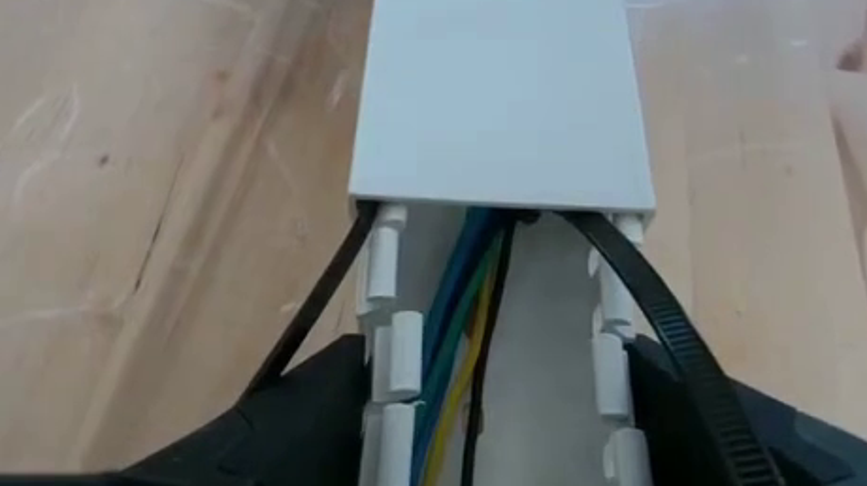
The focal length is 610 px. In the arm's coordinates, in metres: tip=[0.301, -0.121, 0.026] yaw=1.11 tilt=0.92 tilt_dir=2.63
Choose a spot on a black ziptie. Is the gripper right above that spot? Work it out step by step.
Black ziptie: pixel (671, 334)
Spot straight below the gripper: (455, 431)
Gap right in the image ≈ 0.021 m
Gap up in the image ≈ -0.006 m (as if seen from straight overhead; perspective puts the point's pixel above the landing spot)
Image right, in the arm's axes = (cos(yaw), sin(yaw)) = (cos(1.11), sin(1.11)) = (0.445, 0.896)
Image up, in the arm's axes = (-sin(yaw), cos(yaw)) = (-0.896, 0.445)
Move = gap right × image right + gap up × image up = 0.021 × (0.445, 0.896) + (-0.006) × (-0.896, 0.445) = (0.015, 0.016) m
Target = tip + move = (0.301, -0.121) + (0.015, 0.016) = (0.316, -0.105) m
Length of the move = √(0.015² + 0.016²) = 0.022 m
Lined up (within 0.02 m)? 0.022 ≥ 0.02, so no
